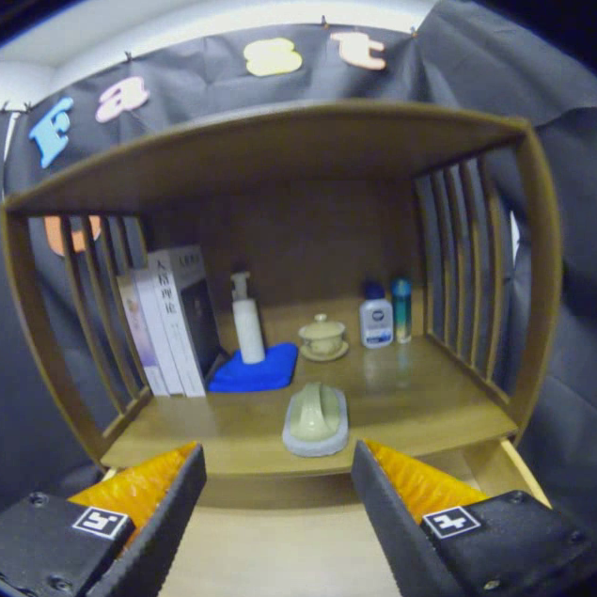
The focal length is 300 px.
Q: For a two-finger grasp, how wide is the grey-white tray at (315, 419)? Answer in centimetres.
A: ~7.2 centimetres
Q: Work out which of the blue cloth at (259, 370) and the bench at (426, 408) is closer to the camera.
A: the bench
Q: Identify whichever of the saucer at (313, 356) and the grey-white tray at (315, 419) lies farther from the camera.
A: the saucer
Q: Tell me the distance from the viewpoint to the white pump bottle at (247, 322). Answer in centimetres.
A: ~54.7 centimetres
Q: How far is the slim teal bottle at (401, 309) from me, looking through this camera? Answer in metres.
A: ~0.548 metres
